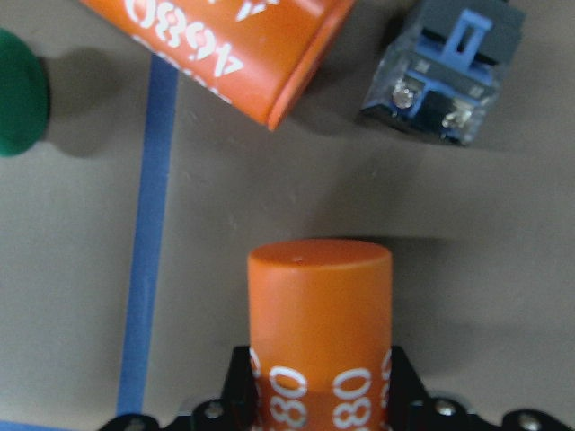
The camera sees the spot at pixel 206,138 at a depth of 15 centimetres.
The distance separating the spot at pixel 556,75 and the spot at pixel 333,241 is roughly 10 centimetres.
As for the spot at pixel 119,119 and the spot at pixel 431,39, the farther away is the spot at pixel 119,119.
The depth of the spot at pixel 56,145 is 15 centimetres.
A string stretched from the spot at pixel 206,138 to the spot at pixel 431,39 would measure 8 centimetres.
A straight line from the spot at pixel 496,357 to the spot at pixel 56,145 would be 19 centimetres long.
